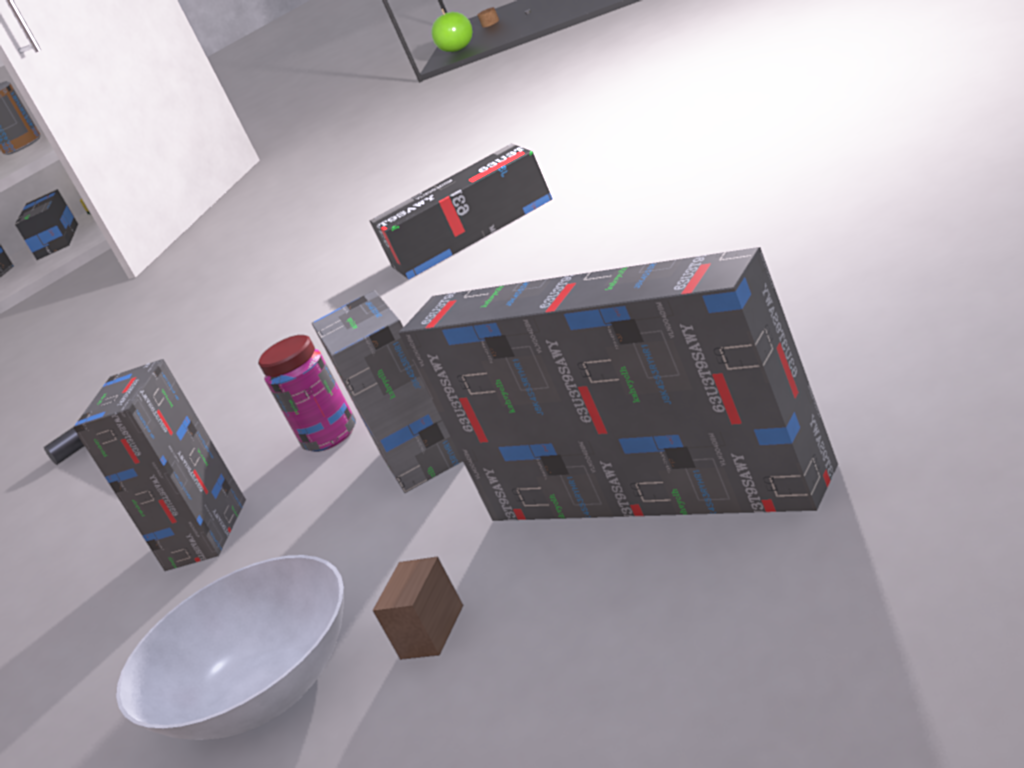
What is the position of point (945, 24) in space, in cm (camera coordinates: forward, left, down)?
(175.5, -53.4, -44.3)

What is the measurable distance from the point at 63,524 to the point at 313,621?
0.513 meters

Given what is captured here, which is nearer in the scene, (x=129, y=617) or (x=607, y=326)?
(x=607, y=326)

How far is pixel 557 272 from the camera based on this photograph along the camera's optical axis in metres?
1.573

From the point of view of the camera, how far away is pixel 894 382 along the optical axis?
1114 millimetres

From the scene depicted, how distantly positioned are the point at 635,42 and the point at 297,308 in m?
0.774

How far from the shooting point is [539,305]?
3.388 feet

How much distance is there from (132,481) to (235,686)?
0.261 meters

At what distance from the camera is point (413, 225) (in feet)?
5.643

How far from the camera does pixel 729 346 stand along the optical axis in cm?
96.2

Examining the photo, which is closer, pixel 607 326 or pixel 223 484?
pixel 607 326

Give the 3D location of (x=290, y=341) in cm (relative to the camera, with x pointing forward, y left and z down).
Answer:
(140.6, 21.9, -4.2)

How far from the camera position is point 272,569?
1.154 meters

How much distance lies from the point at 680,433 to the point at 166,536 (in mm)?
534

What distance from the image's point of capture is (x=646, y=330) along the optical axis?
986 mm

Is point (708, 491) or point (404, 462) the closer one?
point (708, 491)

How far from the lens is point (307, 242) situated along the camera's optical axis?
6.670 feet
